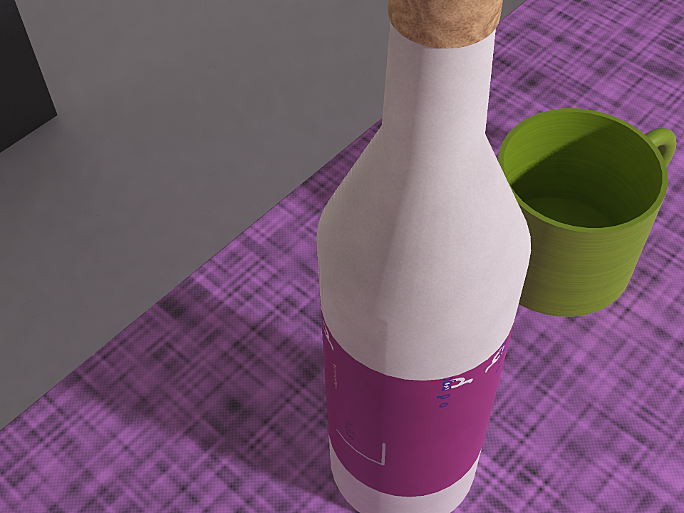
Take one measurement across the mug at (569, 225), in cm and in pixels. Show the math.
Physical size ≈ 11.8 cm
Edge pixels: (549, 314), (596, 111)
Size in pixels = √((596 - 549)² + (314 - 111)²) = 208 px
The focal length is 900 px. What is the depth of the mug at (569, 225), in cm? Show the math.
Distance from the camera = focal length · physical size / size in pixels = 900 · 11.8 / 208 = 51.1 cm
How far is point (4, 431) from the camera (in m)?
0.480
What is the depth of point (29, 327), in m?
1.538
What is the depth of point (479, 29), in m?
0.229
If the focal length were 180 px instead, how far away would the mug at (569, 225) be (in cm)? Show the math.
Distance from the camera = focal length · physical size / size in pixels = 180 · 11.8 / 208 = 10.2 cm
